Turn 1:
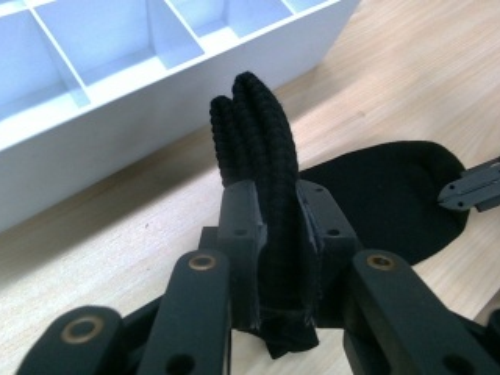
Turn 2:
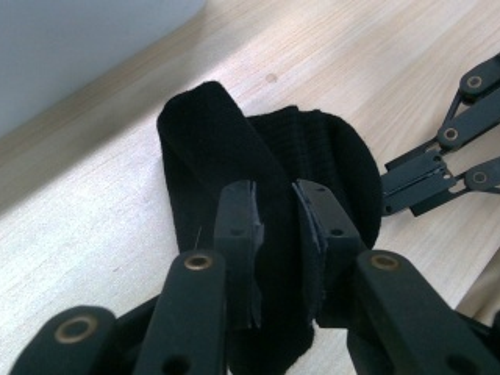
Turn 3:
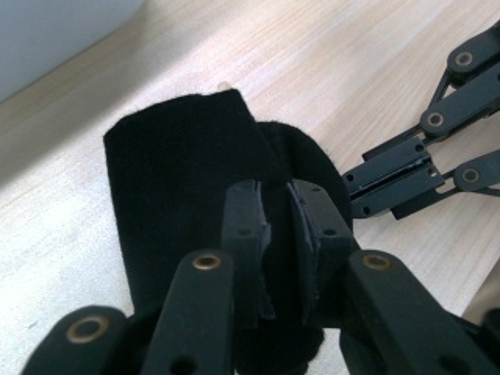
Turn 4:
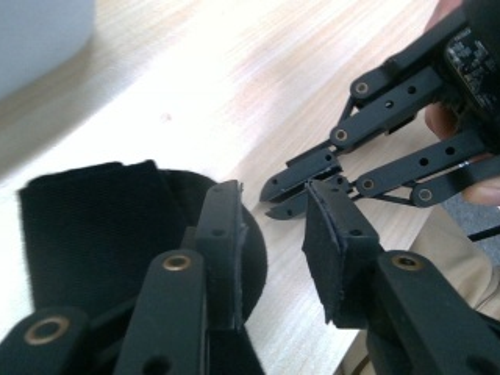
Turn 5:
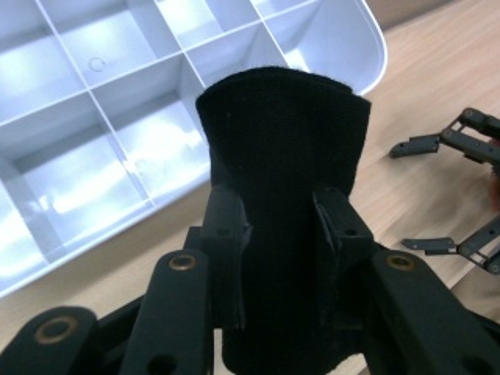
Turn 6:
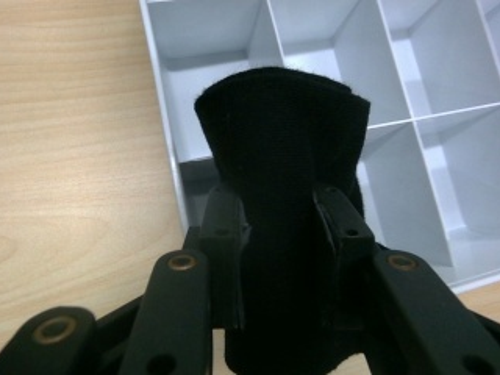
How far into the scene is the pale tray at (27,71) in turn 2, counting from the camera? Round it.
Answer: Depth: 11 centimeters.
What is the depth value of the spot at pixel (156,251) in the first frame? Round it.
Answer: 19 centimeters from the camera.
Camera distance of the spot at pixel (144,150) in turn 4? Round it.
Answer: Looks like 16 centimeters.
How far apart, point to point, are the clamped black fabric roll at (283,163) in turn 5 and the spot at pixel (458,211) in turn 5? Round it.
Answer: They're about 31 centimeters apart.
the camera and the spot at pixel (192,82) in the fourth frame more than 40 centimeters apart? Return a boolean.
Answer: false
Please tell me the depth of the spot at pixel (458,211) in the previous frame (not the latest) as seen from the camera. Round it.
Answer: 34 centimeters.
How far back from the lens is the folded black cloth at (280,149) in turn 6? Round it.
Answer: Depth: 9 centimeters.
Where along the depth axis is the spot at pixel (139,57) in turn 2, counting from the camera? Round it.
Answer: Approximately 16 centimeters.
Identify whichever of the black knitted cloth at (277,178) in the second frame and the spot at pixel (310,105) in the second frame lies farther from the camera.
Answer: The spot at pixel (310,105) in the second frame is further.
